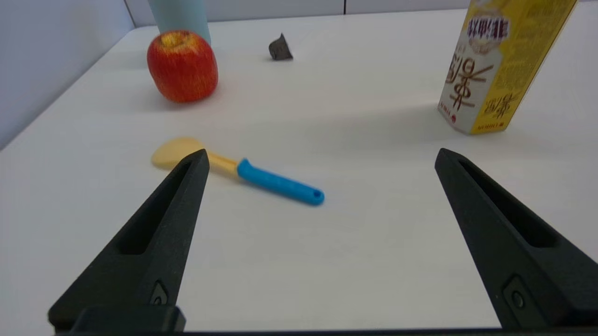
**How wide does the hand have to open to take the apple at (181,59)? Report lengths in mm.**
The breadth of the apple at (181,59) is about 73 mm.

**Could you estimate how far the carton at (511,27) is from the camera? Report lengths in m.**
From where the picture was taken, the carton at (511,27) is about 0.227 m away.

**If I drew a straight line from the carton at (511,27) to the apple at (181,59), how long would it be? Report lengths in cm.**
The real-world distance between the carton at (511,27) and the apple at (181,59) is approximately 30.7 cm.

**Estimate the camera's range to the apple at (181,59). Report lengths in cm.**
The range from the camera to the apple at (181,59) is 32.5 cm.

